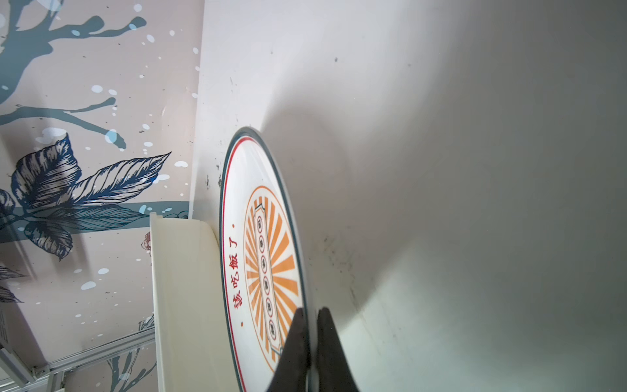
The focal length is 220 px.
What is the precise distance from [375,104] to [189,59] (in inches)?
17.63

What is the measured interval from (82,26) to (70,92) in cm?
10.5

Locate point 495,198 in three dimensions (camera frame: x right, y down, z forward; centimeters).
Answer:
(6.4, 0.2, 7.7)

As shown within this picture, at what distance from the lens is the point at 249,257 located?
0.19 m

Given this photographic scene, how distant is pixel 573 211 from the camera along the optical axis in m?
0.06

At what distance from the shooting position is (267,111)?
8.26 inches

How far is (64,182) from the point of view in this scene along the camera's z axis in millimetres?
448

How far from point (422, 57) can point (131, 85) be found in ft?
1.66

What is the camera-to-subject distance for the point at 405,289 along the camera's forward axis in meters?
0.11

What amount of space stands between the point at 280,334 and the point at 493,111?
0.492 ft

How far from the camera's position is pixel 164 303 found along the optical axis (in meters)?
0.25

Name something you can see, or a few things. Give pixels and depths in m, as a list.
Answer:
- orange sunburst plate [268, 258]: 0.149 m

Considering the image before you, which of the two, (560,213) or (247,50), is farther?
(247,50)

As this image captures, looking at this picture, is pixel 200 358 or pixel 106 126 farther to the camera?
pixel 106 126

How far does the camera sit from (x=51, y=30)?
322 millimetres

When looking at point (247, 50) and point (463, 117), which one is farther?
point (247, 50)

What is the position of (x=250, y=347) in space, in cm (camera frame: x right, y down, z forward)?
(-5.1, 11.8, 18.0)

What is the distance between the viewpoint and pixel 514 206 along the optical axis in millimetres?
73
